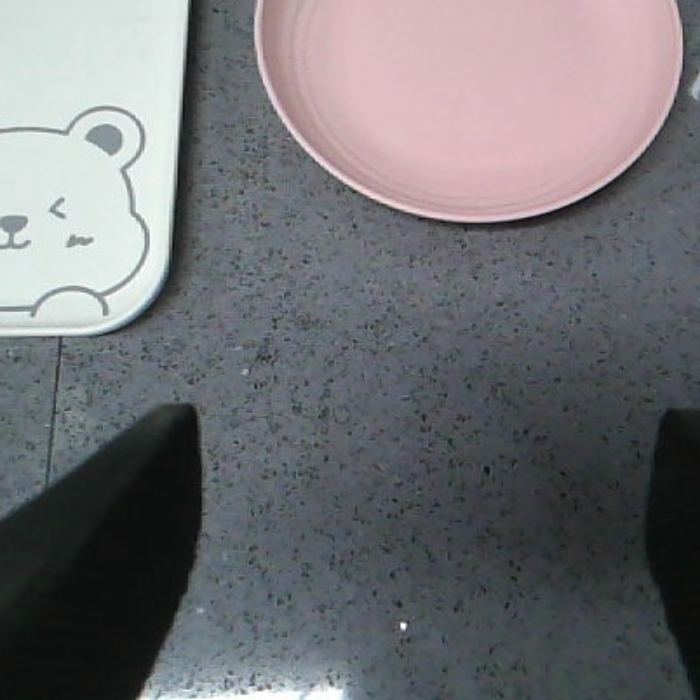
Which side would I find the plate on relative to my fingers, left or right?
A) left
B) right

B

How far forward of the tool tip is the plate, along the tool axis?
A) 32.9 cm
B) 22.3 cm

A

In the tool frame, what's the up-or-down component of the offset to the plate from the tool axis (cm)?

Up 1.8 cm

